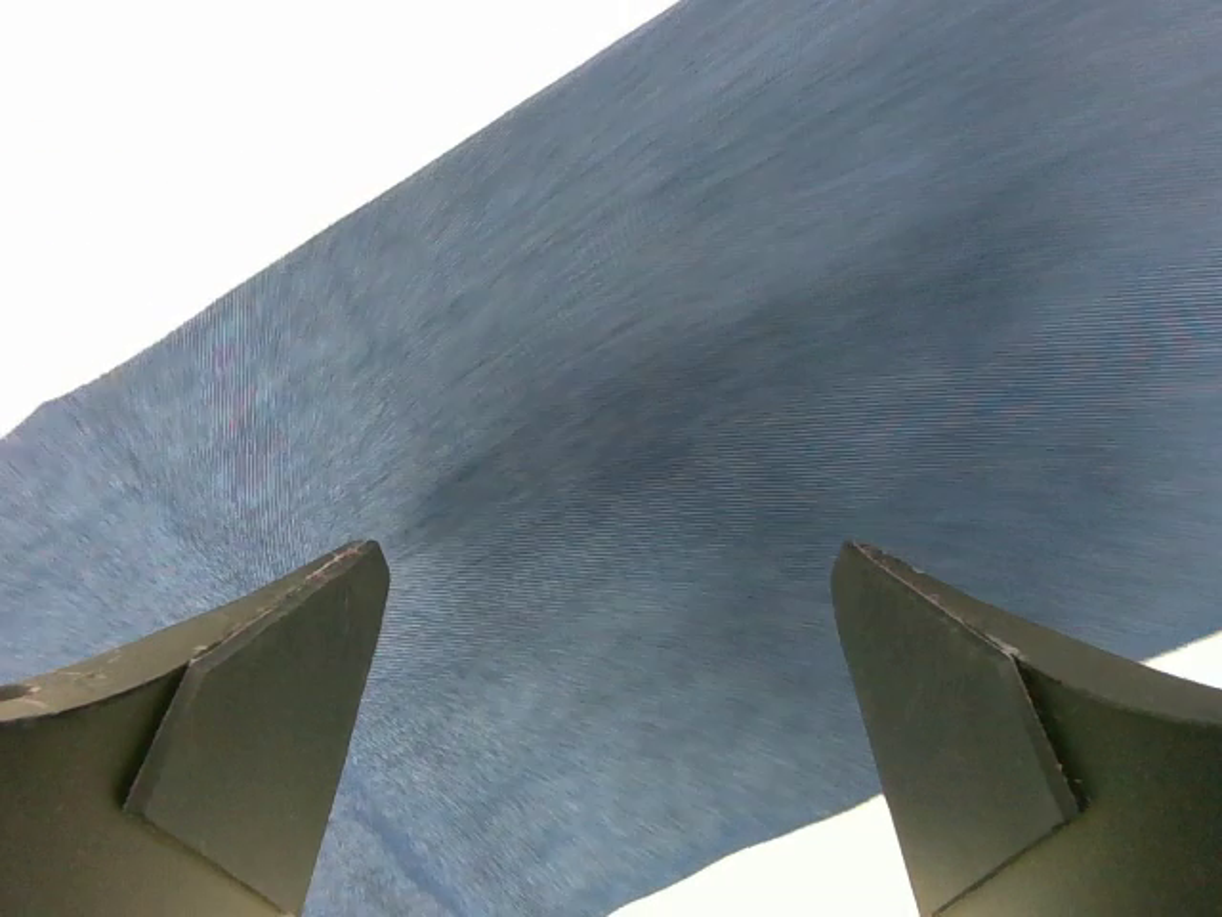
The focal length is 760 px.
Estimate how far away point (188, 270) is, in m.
0.166
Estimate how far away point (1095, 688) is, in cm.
7.4
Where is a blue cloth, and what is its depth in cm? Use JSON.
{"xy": [812, 276], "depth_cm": 15.6}
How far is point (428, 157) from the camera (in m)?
0.156
